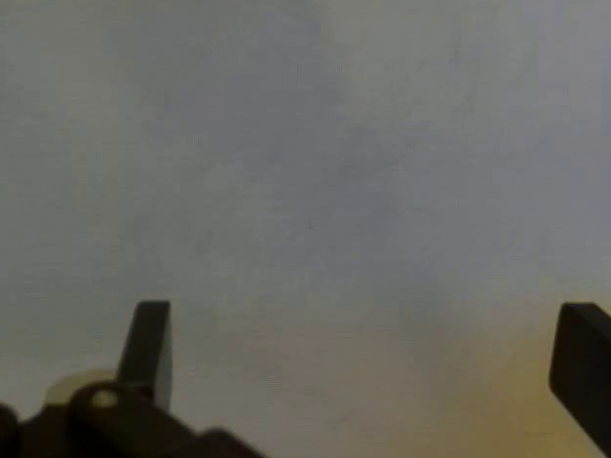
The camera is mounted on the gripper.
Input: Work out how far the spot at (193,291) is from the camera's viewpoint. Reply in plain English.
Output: Roughly 29.0 centimetres from the viewpoint.
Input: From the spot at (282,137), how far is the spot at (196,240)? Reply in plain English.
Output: roughly 5.8 centimetres
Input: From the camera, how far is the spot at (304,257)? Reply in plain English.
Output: That's 30.5 centimetres.
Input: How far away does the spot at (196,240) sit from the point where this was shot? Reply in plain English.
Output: Roughly 29.2 centimetres.
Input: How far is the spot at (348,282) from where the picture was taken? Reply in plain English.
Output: Around 30.9 centimetres.
